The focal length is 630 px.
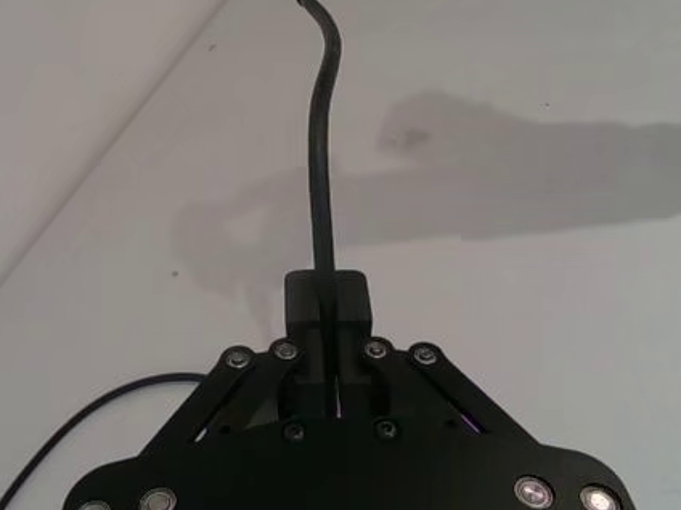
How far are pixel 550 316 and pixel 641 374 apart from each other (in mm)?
51

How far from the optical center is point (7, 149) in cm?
42.5

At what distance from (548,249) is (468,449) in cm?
27.5

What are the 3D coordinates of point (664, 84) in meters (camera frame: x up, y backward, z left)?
(0.118, -0.443, -0.222)

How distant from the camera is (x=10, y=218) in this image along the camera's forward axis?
0.438 m

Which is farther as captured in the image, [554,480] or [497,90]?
[497,90]

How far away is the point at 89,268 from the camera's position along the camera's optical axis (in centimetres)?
44.4

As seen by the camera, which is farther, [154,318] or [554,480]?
[154,318]

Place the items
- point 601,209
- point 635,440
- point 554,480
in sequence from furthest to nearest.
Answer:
1. point 601,209
2. point 635,440
3. point 554,480

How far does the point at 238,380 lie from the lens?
13.9 cm

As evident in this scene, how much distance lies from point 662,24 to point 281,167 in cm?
30.9

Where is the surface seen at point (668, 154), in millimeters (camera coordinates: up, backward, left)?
(62, -396, -201)

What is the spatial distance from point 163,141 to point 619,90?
359 mm

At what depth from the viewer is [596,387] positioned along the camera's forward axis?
29.9 cm

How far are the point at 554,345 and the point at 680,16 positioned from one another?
1.061 feet

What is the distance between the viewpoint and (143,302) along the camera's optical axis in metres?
0.407

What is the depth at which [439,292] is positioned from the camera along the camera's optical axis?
1.174 ft

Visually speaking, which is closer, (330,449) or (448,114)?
(330,449)

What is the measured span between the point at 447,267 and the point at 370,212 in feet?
0.232

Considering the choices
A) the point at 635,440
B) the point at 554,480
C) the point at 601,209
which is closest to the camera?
the point at 554,480

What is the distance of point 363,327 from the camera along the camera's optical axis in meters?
0.154

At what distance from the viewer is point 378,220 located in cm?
40.8

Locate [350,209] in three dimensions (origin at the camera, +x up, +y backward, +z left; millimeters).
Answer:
(30, -421, -6)
